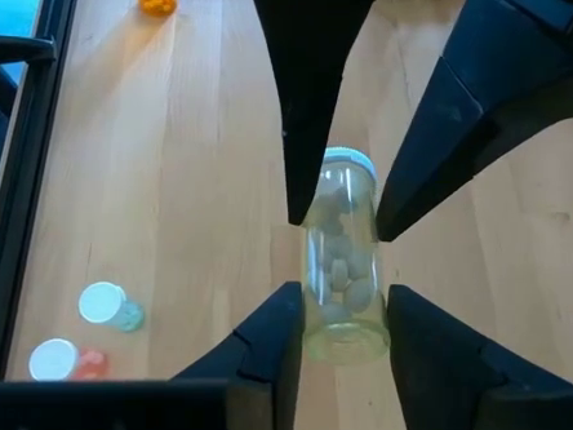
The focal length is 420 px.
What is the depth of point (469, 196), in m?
0.39
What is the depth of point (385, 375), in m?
0.33
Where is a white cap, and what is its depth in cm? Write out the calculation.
Pixel: (54, 357)
Edges: (30, 359), (78, 359)
Span in pixels = 78 - 30 = 48 px
Physical span ~ 3.1 cm
Distance = focal length * physical span / span in pixels = 420 * 3.1 / 48 = 27.1 cm
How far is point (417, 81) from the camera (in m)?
0.43
